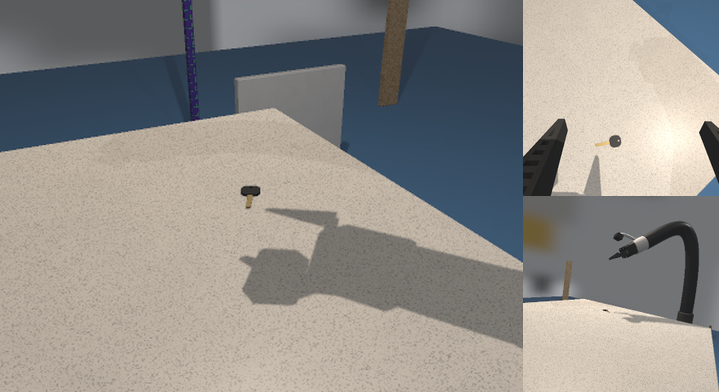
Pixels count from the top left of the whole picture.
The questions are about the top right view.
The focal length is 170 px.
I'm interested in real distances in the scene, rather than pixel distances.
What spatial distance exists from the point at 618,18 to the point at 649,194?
0.410m

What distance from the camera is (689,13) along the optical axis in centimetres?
149.2

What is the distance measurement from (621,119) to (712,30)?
1476mm

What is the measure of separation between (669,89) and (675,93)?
0.052 ft

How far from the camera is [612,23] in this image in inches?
16.74

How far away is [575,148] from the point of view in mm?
334

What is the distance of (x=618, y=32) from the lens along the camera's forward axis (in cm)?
41.6

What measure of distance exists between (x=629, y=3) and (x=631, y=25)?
73 mm

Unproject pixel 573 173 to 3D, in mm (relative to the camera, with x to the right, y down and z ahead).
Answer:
(-93, 147, 320)

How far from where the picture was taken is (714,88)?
0.366 metres

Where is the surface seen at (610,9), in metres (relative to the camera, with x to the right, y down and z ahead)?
(-0.027, -0.236, 0.439)

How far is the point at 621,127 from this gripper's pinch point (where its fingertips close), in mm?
256

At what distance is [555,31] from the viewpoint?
1.384ft

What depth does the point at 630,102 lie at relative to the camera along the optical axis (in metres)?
0.360

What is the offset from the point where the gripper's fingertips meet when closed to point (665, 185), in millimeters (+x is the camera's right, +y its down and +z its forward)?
(75, 148, 218)

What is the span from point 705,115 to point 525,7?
533mm

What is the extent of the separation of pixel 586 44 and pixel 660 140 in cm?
28.4

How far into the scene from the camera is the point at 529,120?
353 mm

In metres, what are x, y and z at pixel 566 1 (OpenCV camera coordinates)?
(-0.149, -0.264, 0.451)

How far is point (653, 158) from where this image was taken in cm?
32.5
